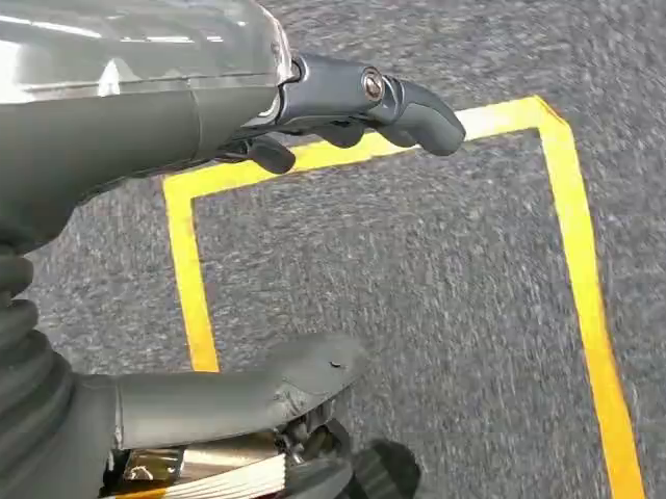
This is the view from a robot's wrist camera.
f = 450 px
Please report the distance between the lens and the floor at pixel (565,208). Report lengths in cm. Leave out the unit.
38.1

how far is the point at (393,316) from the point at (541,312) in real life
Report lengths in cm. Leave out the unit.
13.0

